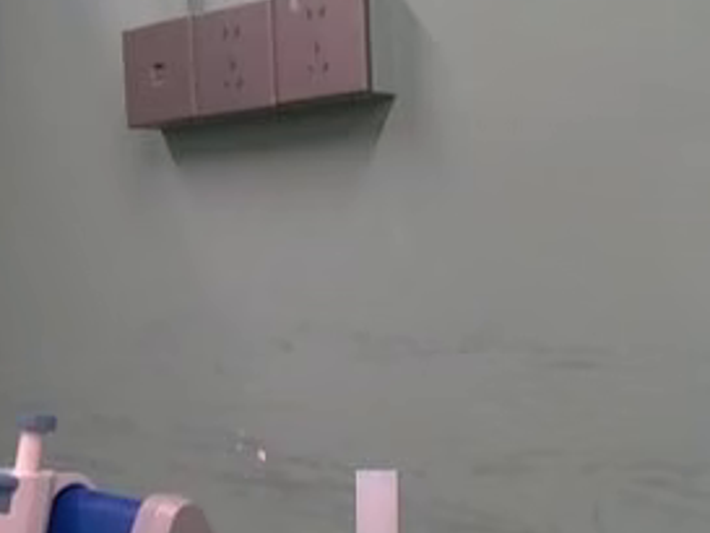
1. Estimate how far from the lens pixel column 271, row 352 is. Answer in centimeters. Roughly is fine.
about 87 centimeters
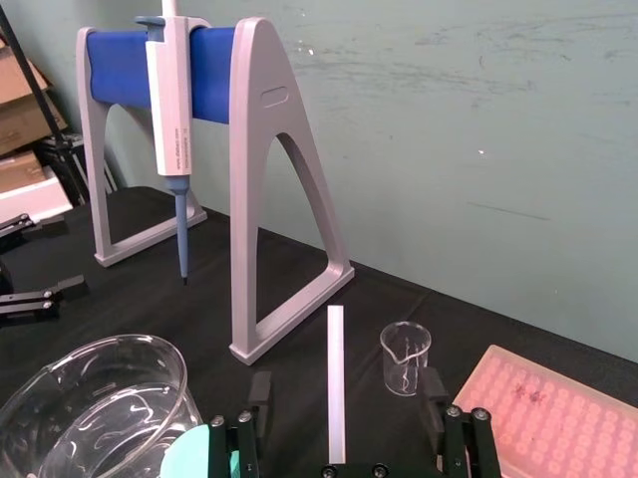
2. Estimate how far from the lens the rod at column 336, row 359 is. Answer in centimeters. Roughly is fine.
about 16 centimeters
